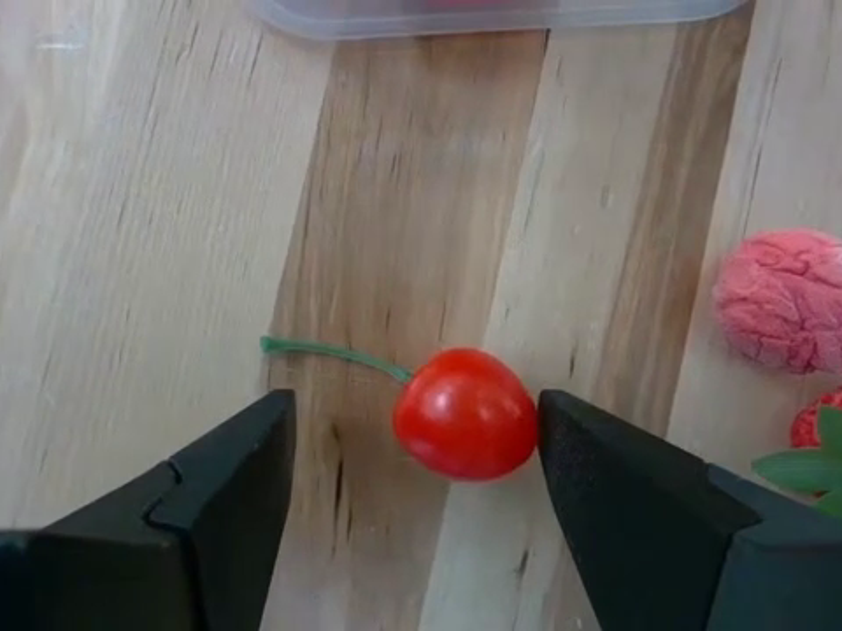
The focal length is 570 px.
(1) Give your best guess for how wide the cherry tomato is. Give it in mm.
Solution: 25mm
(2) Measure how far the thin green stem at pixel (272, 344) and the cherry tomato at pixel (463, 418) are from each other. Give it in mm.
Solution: 41mm
